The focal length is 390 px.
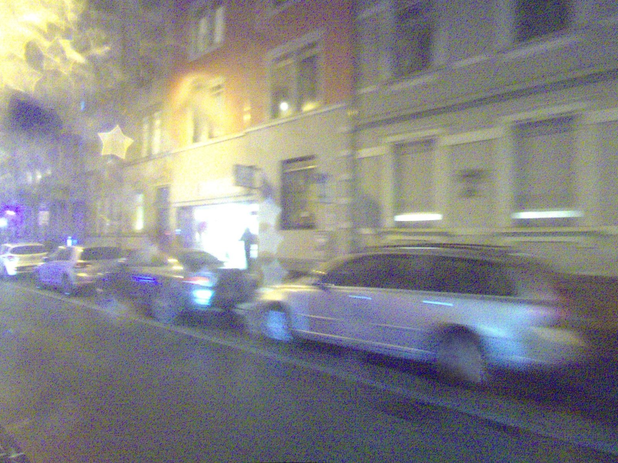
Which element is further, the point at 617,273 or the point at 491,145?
the point at 491,145

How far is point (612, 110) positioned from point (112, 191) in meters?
19.6

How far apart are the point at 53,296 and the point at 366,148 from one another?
31.5 ft

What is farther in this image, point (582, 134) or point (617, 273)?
point (582, 134)

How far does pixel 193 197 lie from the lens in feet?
48.6

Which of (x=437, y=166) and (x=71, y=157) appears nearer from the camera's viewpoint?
(x=437, y=166)

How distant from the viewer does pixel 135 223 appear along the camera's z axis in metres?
18.2

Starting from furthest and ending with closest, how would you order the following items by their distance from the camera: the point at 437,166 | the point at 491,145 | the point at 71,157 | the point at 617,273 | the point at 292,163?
the point at 71,157, the point at 292,163, the point at 437,166, the point at 491,145, the point at 617,273

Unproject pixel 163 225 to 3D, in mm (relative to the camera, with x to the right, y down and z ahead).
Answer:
(-6613, -255, 17261)

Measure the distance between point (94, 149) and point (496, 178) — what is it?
67.1 ft

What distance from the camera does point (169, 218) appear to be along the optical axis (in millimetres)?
15821

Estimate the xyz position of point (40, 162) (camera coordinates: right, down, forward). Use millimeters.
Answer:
(-20177, -5035, 28022)

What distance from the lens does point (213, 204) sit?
553 inches

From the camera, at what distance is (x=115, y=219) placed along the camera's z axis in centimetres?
1889

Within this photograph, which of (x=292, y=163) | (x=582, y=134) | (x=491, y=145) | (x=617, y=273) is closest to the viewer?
(x=617, y=273)

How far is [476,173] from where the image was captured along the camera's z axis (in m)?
8.27

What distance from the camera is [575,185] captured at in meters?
7.37

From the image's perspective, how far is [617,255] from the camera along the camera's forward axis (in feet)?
22.4

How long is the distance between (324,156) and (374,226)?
7.80ft

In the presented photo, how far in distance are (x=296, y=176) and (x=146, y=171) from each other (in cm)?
866

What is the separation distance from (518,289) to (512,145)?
4.98 meters

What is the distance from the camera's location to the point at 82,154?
74.9 feet

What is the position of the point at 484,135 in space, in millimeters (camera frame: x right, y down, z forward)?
(3647, -1948, 8191)
